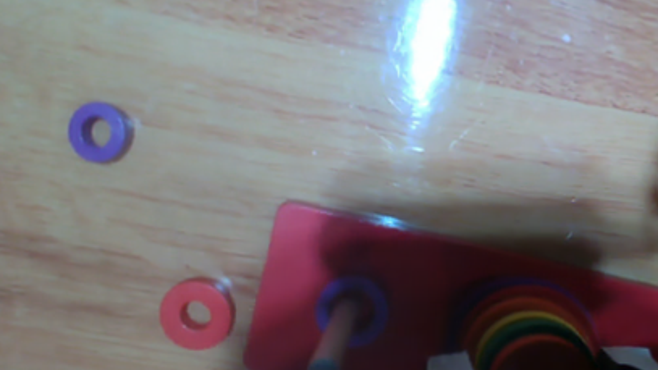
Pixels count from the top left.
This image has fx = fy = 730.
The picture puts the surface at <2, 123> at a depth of 26.3 cm.
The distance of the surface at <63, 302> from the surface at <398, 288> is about 11.7 cm.
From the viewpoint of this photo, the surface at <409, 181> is 25.1 cm away.
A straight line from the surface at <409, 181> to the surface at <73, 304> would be 12.5 cm long.
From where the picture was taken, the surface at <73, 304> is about 26.6 cm away.
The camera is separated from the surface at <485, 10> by 24.4 cm.
